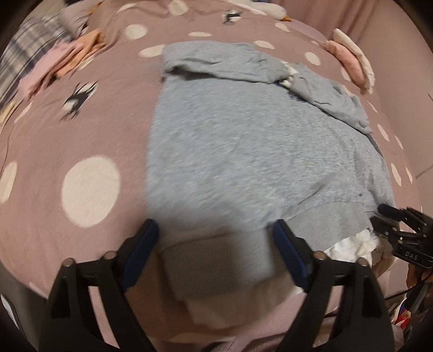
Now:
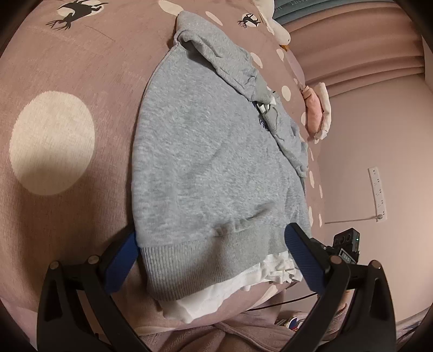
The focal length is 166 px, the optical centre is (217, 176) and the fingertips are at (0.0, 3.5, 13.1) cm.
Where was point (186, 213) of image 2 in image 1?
[209, 216]
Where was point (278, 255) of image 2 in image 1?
[355, 237]
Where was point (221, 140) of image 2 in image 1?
[239, 133]
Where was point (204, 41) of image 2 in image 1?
[187, 60]
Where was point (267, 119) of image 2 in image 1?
[296, 90]
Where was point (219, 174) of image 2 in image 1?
[247, 166]
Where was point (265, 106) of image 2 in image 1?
[288, 80]
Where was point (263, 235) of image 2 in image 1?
[327, 217]
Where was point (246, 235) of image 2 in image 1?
[296, 223]
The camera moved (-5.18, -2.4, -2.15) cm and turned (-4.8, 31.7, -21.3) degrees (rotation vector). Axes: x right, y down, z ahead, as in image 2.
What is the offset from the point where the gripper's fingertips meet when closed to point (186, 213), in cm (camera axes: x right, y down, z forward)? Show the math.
In image 1: (209, 216)
Lens distortion: small
With the camera's turn undone = (209, 216) rotated by (4.8, -31.7, 21.3) degrees = (91, 182)
Disparity in x = 91 - 186 = -95 px
Pixels from centre = 91 - 217 = -126 px
Depth = (focal length * move right - pixels from centre * move ahead) / disparity = (166 * (-5.18) - (-126) * (-2.15)) / (-95) = (-859.88 - 270.9) / (-95) = -1130.78 / (-95) = 11.9 cm
Right of the camera = (x - centre x) * depth / focal length = (186 - 217) * 11.9 / 166 = -2.2 cm
Down from the camera = (y - centre y) * depth / focal length = (213 - 176) * 11.9 / 166 = 2.7 cm
Offset = (right, down, depth) - fingertips = (-2.2, 2.7, 11.9) - (0.0, 3.5, 13.1) = (-2.2, -0.8, -1.2) cm
If I closed now, would that point be between the fingertips? maybe
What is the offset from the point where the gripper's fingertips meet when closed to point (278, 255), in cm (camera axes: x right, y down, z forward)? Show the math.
In image 1: (355, 237)
Lens distortion: too large to triangulate
Depth ~ 19.0 cm
Right of the camera ~ 8.0 cm
Down from the camera ~ 10.3 cm
Offset = (right, down, depth) - fingertips = (8.0, 10.3, 19.0) - (0.0, 3.5, 13.1) = (8.0, 6.8, 5.9) cm
If I closed now, would that point be between the fingertips? no
